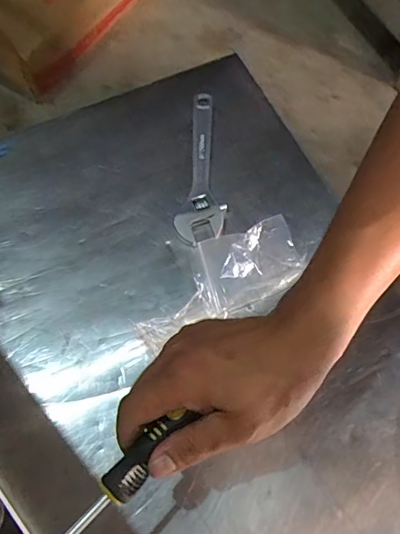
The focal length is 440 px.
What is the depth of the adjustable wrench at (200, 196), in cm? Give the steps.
Edge pixels: (212, 98), (188, 244)
Actual size across the line of sight ≈ 16.4 cm
Apparent size = √((212 − 188)² + (244 − 98)²) = 148 px
Depth = focal length × actual size / apparent size = 440 × 16.4 / 148 = 48.8 cm
